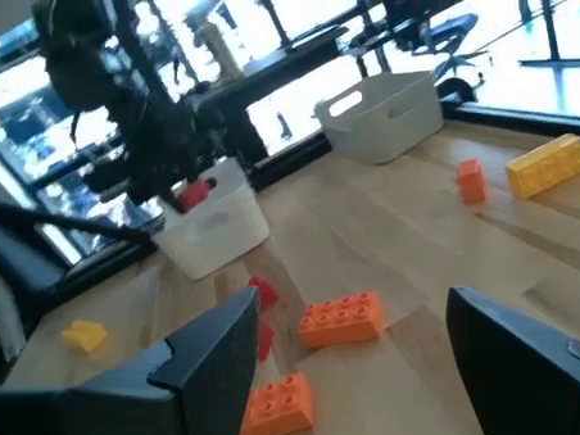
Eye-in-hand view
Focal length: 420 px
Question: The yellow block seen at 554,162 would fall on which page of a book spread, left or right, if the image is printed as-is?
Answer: right

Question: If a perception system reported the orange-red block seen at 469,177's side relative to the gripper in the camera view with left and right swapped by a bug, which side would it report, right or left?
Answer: left

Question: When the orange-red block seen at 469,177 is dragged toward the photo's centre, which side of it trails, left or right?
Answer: right

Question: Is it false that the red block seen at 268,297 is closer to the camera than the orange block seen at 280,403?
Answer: yes

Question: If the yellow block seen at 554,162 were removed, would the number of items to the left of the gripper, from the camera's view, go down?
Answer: no

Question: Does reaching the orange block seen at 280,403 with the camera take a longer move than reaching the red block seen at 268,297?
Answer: no

